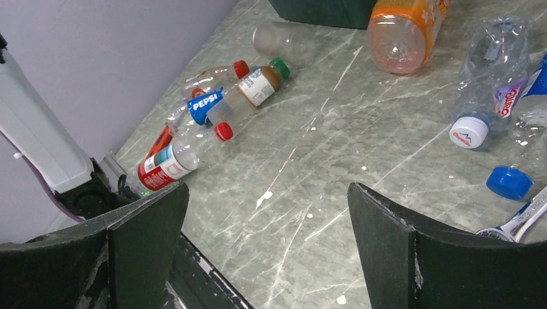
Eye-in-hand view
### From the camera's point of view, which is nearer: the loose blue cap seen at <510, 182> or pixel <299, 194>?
The loose blue cap seen at <510, 182>.

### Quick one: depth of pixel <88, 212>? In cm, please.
44.3 cm.

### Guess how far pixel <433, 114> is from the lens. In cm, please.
35.8 cm.

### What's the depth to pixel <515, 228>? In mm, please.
257 mm.

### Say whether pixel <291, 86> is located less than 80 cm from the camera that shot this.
Yes.

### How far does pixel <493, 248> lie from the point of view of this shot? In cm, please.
4.8 cm.

